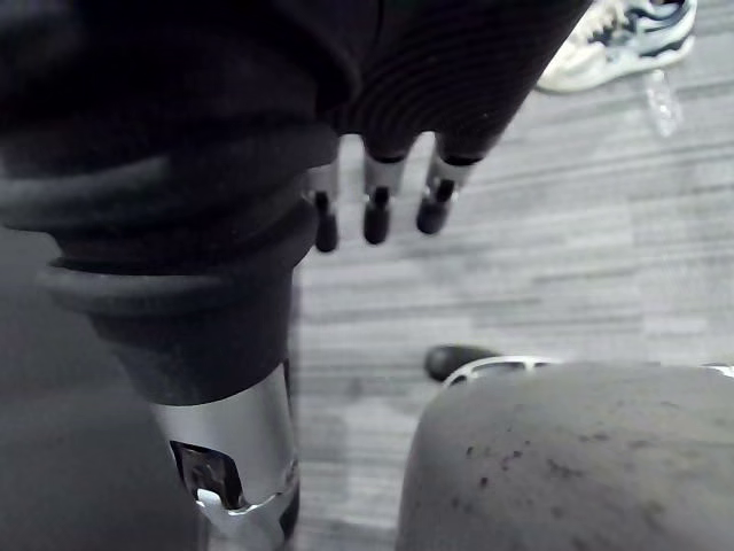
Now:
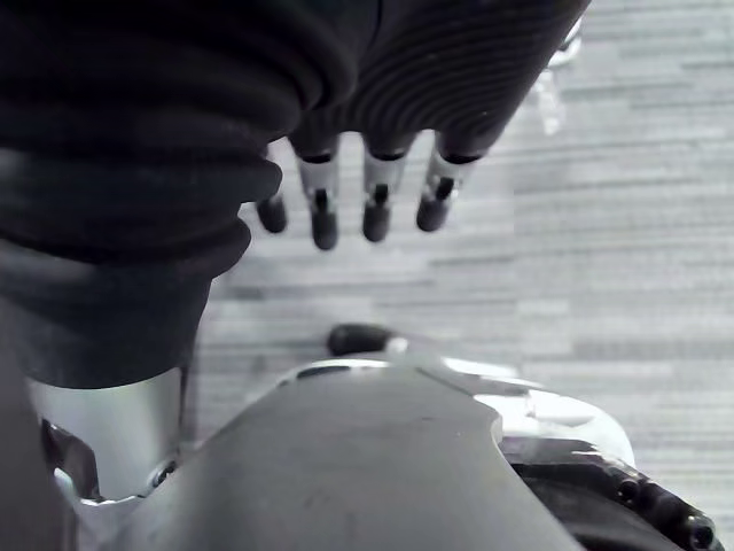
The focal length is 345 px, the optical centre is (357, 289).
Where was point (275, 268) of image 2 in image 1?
[369, 289]
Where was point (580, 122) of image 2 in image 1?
[701, 119]
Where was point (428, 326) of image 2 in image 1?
[536, 348]
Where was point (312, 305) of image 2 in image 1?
[405, 328]
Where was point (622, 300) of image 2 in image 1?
out of view
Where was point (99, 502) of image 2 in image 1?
moved
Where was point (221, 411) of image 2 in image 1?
[321, 431]
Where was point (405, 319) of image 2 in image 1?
[510, 340]
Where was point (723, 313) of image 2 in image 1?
out of view
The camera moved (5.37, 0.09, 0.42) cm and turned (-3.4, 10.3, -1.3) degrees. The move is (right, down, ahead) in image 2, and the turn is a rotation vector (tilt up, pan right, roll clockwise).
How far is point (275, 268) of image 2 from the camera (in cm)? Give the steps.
Match in image 1: (369, 289)
Lens distortion: small
With the camera's turn undone = (369, 289) rotated by (3.4, -10.3, 1.3) degrees = (307, 268)
Shift in x = 307 - 275 = 32 px
Pixels from centre = 307 - 357 = -50 px
Depth = (focal length · move right - pixels from centre · move ahead) / shift = (345 · 5.37 - (-50) · 0.42) / 32 = (1852.65 - (-21)) / 32 = 1873.65 / 32 = 58.6 cm
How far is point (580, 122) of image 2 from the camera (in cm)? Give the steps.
Match in image 1: (701, 119)
Lens distortion: too large to triangulate
Depth by eye ≈ 55.0 cm
